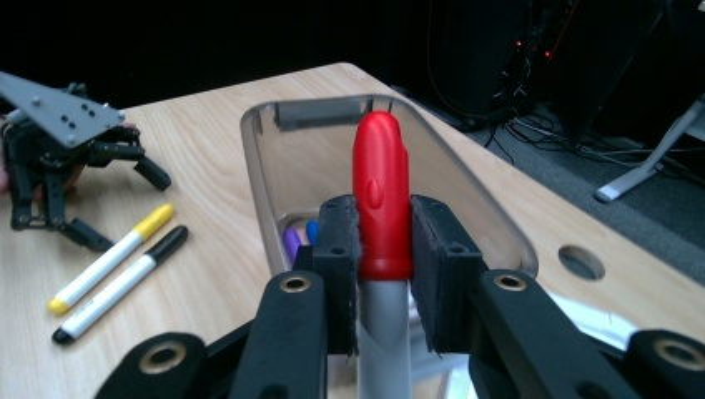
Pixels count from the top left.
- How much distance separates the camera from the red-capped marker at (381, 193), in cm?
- I'd say 10.6 cm.
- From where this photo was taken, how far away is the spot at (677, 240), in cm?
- 140.8 cm from the camera.
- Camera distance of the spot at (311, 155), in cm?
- Depth: 37.7 cm.
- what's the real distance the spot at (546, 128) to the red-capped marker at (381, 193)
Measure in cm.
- Roughly 215.5 cm in a straight line.
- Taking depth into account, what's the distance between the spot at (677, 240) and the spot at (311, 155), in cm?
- Around 169.0 cm.
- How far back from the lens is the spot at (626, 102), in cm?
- Maybe 182.1 cm.
